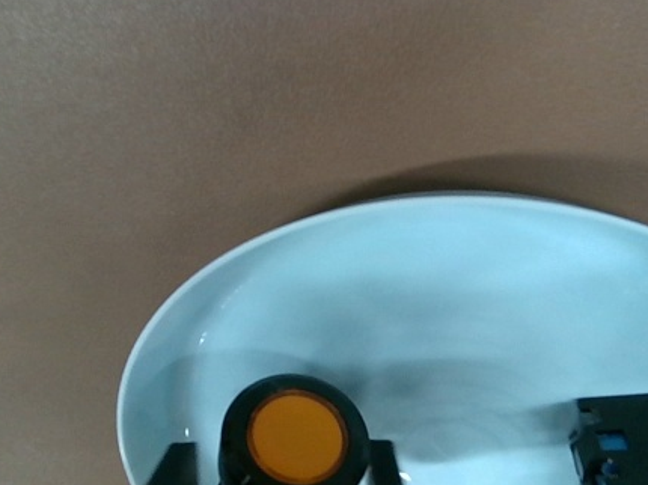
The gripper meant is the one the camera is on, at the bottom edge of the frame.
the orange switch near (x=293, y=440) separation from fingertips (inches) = 1.6
